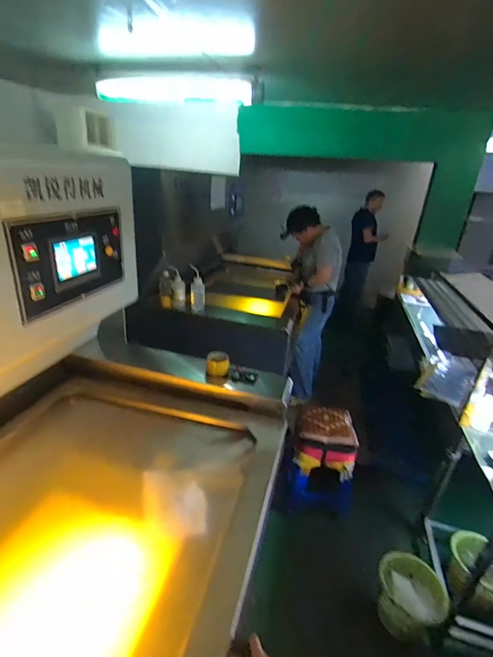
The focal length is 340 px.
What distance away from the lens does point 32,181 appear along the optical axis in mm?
759

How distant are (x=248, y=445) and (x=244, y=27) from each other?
7.178 ft

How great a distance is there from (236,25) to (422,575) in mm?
2856

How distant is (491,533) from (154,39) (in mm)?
3163

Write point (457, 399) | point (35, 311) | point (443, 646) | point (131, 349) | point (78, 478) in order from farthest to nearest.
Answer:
point (131, 349) → point (457, 399) → point (443, 646) → point (78, 478) → point (35, 311)

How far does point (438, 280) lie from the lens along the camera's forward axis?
2.501m

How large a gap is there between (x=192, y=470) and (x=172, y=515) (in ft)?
0.459

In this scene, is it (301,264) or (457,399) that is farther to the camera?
(301,264)

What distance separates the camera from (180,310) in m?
1.799

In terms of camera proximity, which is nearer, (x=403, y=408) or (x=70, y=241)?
(x=70, y=241)

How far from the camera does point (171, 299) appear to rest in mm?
1788

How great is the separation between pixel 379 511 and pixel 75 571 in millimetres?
1523

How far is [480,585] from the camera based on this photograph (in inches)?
57.77

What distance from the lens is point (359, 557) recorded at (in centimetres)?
176.5

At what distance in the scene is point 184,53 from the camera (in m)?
2.009

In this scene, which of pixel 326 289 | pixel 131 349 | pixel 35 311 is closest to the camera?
pixel 35 311

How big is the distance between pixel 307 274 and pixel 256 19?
5.031 feet

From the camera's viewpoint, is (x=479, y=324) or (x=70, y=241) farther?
(x=479, y=324)

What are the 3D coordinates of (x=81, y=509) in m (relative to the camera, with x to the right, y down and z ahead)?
(-0.481, 0.526, 0.985)

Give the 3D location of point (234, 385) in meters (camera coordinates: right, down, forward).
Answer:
(-0.047, 0.209, 1.240)

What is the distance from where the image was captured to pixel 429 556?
1.717m

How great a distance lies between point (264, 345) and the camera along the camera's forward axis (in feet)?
6.529

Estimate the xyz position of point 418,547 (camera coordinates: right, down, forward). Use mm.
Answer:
(865, 1107, 1746)
